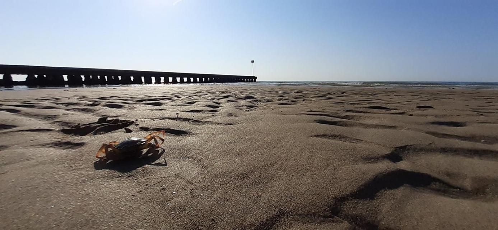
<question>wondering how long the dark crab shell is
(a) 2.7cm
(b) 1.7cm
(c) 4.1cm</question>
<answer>c</answer>
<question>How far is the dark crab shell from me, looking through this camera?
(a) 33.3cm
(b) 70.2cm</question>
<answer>a</answer>
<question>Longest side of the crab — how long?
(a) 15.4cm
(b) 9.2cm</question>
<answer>b</answer>
